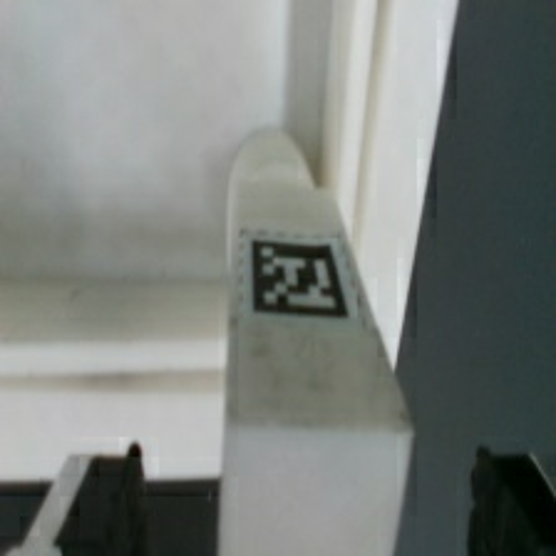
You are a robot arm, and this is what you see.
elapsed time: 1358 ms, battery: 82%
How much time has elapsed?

The elapsed time is 1358 ms.

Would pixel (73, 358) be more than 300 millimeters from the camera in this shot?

no

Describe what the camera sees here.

A long off-white piece with a rounded far end sticks up toward the camera, with a black and white square marker on it. Behind it is a pale panel with a raised white rim, and a dark grey surface lies to the right. Dark gripper fingers show at the lower left and lower right.

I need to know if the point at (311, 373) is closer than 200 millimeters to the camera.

yes

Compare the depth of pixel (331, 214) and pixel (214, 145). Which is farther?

pixel (214, 145)

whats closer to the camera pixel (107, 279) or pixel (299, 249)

pixel (299, 249)

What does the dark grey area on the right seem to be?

A plain, flat surface

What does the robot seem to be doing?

It seems to be lining up its open gripper around the off-white piece, perhaps to grasp it.

